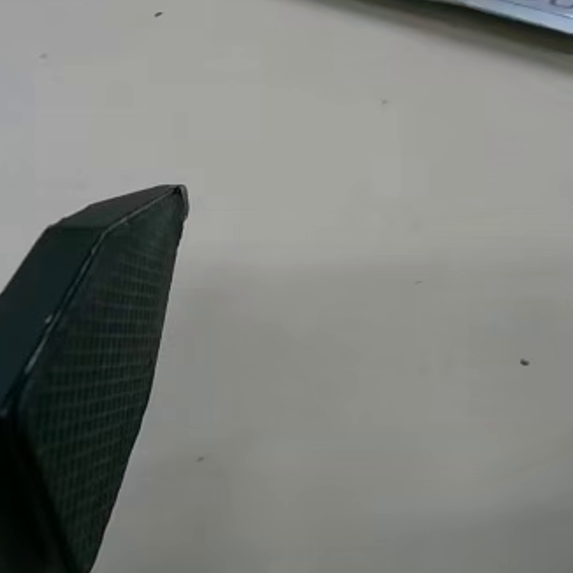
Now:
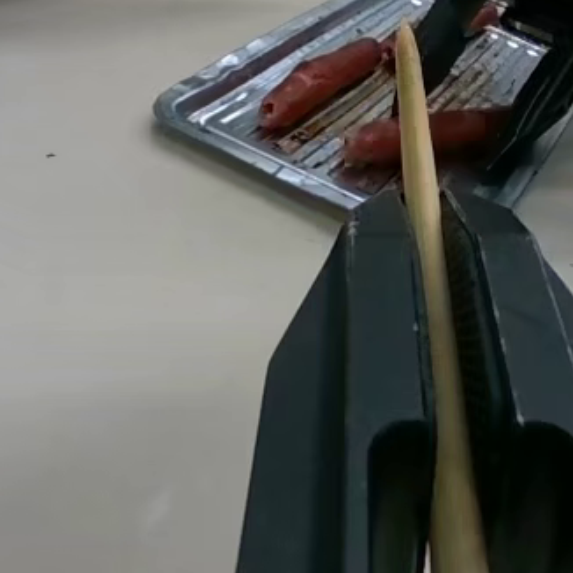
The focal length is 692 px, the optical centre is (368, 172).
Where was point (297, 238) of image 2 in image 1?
[418, 50]
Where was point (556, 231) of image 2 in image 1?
out of view
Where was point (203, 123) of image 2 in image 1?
out of view
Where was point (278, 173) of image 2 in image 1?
out of view
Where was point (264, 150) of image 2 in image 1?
out of view
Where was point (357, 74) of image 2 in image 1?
out of view
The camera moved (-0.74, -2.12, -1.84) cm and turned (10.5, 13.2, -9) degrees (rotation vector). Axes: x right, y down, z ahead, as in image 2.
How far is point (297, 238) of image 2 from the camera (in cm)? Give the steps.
In image 1: (418, 50)
Lens distortion: small
Without the rotation = (418, 50) rotated by (-10.5, -13.2, 9) degrees = (267, 174)
Shift in y = 174 - 238 = -64 px
Pixels from centre = 174 - 172 = 2 px
Depth = (focal length * move down - pixels from centre * move ahead) / shift = (692 * (-2.12) - 2 * (-1.84)) / (-64) = (-1467.04 - (-3.68)) / (-64) = -1463.36 / (-64) = 22.9 cm
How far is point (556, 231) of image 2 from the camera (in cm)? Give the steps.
In image 1: out of view, so can't triangulate
Depth ~ 25.5 cm
